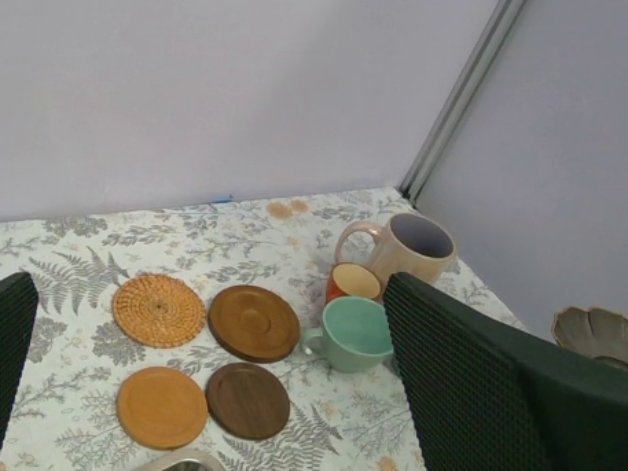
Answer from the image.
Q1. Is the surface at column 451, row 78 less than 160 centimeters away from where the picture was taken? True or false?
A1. true

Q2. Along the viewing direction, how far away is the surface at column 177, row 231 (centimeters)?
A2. about 77.8 centimeters

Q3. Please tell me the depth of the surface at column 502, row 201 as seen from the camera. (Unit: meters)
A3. about 0.967 meters

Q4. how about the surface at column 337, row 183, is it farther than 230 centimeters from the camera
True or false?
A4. false

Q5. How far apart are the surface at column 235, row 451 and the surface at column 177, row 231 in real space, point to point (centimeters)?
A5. about 31.4 centimeters

